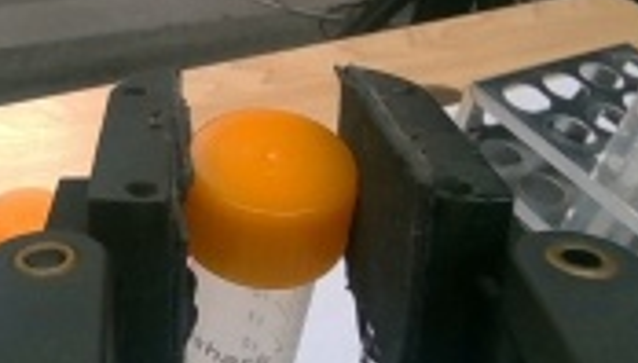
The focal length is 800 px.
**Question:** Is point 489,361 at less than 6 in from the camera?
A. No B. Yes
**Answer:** B

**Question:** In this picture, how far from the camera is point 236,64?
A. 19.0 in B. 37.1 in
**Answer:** A

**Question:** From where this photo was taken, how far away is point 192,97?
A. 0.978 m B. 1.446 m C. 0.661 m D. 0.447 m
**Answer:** D

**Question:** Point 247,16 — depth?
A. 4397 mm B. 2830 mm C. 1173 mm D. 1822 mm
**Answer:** D

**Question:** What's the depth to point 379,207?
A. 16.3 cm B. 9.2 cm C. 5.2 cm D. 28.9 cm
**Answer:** B

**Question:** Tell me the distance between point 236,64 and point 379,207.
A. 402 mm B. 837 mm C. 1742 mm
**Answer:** A

